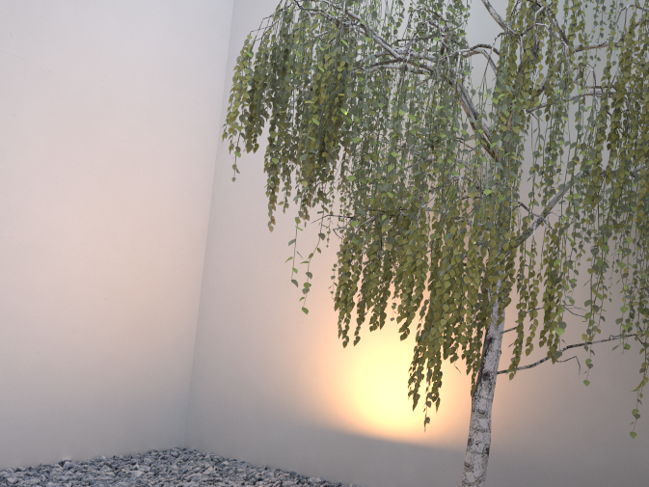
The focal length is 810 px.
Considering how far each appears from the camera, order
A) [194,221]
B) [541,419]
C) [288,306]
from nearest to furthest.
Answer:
[541,419] → [288,306] → [194,221]

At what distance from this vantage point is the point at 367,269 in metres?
3.02

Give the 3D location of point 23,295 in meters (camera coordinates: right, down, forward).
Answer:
(-1.47, 0.28, 4.53)

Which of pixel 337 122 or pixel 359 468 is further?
pixel 359 468

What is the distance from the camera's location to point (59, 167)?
15.3 feet

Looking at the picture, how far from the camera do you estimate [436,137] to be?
106 inches

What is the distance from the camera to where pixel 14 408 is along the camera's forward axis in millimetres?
4510

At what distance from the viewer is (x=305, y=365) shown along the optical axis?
4.81 metres

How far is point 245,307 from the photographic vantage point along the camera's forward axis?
5.15 m

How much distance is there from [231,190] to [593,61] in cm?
240

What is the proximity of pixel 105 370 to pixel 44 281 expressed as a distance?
623 mm

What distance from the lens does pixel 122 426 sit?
16.4ft

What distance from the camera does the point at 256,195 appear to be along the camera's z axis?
5.21 m

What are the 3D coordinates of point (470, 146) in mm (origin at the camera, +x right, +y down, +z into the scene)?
(747, -516, 4303)

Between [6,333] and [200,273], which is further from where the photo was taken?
[200,273]

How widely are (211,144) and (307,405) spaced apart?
1.78 metres

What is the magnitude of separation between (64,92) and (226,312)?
1.50 metres

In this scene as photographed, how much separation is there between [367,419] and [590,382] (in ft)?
4.35

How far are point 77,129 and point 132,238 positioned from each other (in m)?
0.66

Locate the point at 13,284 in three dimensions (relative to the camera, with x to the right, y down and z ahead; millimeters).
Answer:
(-1505, 228, 4491)

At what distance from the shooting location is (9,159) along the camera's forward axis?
14.7 ft

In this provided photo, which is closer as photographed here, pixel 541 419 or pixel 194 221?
pixel 541 419

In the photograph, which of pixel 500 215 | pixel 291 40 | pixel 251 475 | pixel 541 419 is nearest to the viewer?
pixel 500 215
